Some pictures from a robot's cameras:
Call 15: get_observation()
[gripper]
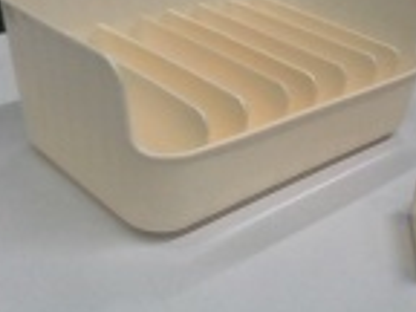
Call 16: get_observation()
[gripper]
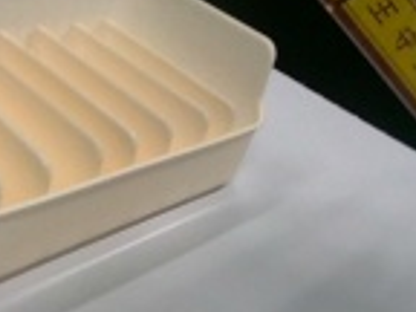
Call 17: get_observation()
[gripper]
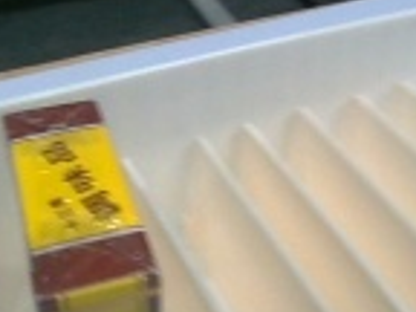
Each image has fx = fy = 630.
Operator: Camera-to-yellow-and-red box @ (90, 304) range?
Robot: 11.7cm
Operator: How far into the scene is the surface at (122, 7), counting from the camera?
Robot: 184.9cm
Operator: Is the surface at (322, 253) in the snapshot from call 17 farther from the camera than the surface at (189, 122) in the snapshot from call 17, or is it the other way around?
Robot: the surface at (189, 122) in the snapshot from call 17
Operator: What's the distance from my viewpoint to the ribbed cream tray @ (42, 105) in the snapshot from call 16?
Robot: 31.8cm
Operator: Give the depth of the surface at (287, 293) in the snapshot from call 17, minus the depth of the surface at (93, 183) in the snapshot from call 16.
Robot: -9.2cm
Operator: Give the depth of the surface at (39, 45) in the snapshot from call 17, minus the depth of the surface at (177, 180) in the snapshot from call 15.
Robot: 139.4cm
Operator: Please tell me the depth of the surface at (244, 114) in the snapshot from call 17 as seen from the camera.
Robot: 25.6cm
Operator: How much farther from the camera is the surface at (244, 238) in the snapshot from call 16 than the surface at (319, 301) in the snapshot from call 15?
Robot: 9.7cm
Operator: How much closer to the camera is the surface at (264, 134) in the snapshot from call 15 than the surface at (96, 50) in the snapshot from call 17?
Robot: 136.5cm
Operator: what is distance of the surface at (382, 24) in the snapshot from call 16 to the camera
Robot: 17.0cm
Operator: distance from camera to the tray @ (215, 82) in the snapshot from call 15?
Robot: 30.9cm
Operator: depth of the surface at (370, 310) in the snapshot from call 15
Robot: 26.9cm
